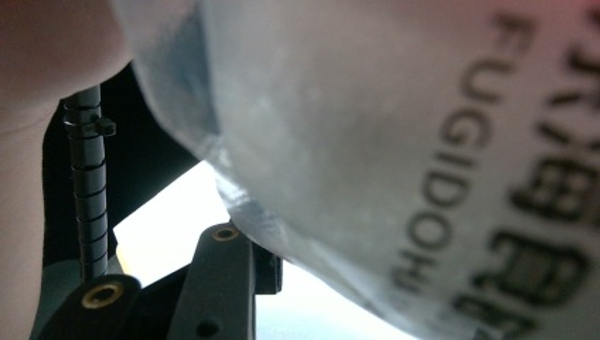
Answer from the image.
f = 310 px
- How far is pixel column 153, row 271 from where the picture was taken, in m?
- It's about 0.323 m away.
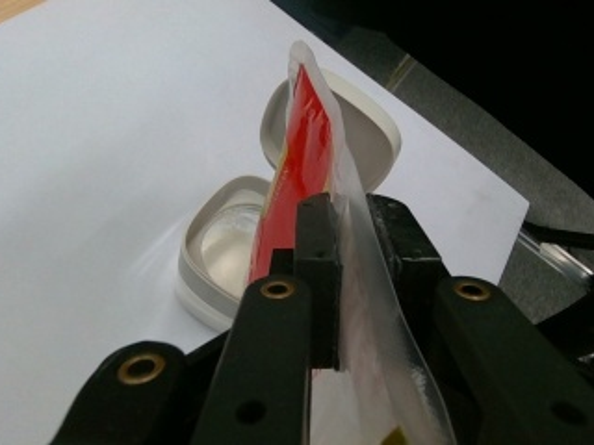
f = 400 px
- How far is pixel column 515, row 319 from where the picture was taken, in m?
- It's about 0.065 m away.
